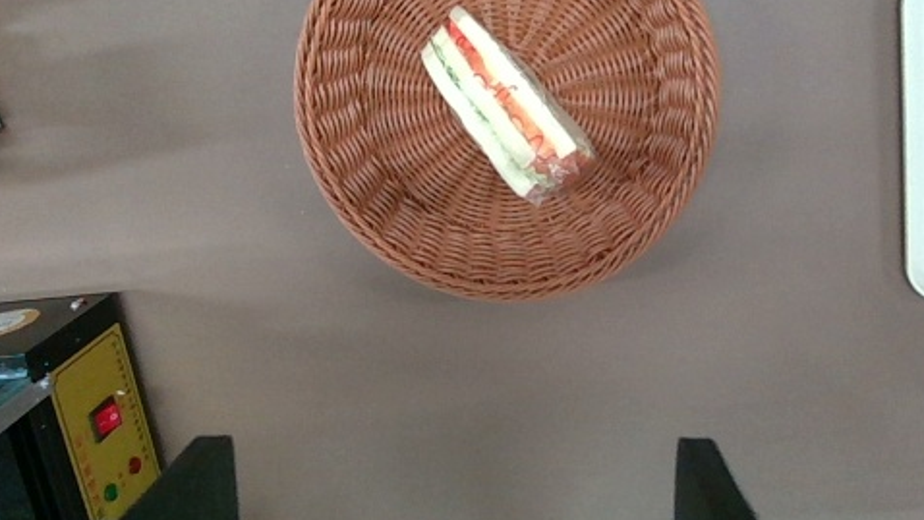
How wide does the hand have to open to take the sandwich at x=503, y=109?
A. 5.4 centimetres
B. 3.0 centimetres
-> A.
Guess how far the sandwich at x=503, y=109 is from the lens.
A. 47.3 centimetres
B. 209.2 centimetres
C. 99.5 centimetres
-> A.
